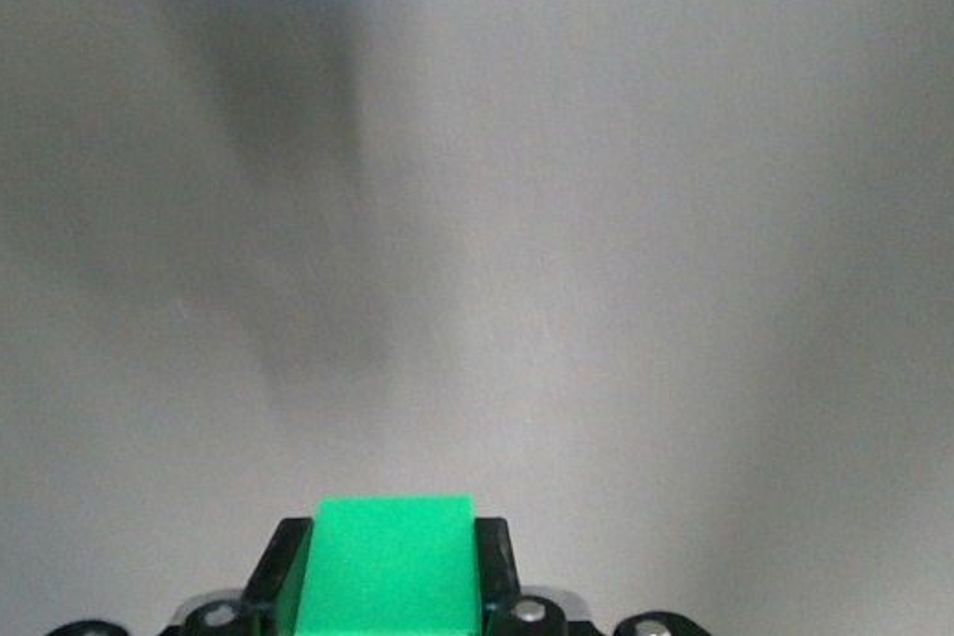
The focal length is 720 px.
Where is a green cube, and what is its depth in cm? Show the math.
Position in the image: (386, 633)
Opposite edges: (298, 614), (480, 614)
Size in pixels = 480 − 298 = 182 px
True size ≈ 3.3 cm
Distance = focal length × true size ÷ size in pixels = 720 × 3.3 ÷ 182 = 13.1 cm
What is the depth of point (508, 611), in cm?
11.7
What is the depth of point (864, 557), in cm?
35.1
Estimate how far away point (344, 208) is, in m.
0.22
